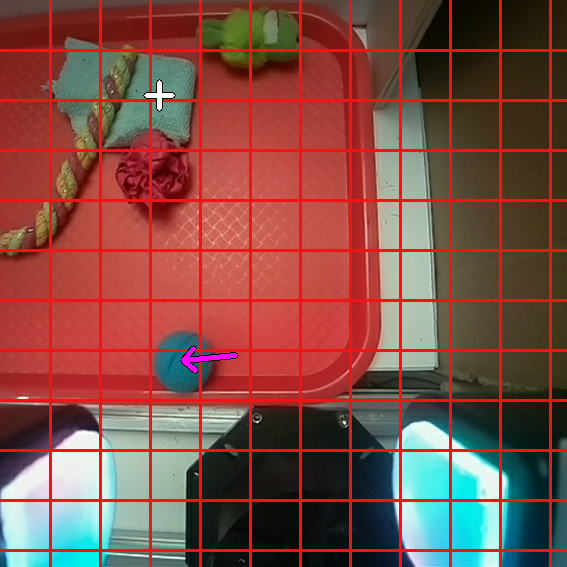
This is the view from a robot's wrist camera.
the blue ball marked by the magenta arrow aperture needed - 4.0 cm.
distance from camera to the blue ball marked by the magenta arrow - 26.3 cm.
